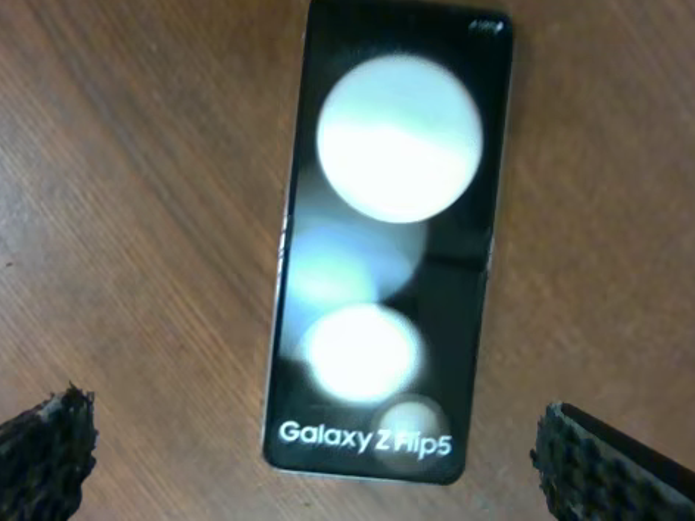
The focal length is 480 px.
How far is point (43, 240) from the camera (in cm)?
16.8
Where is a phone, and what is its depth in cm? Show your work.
Location: (387, 233)
Edges: (282, 227), (490, 252)
Apparent size = √((490 - 282)² + (252 - 227)²) = 209 px
Physical size ≈ 7.2 cm
Distance = focal length × physical size / apparent size = 480 × 7.2 / 209 = 16.5 cm
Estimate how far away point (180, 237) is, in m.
0.17
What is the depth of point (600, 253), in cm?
17.3
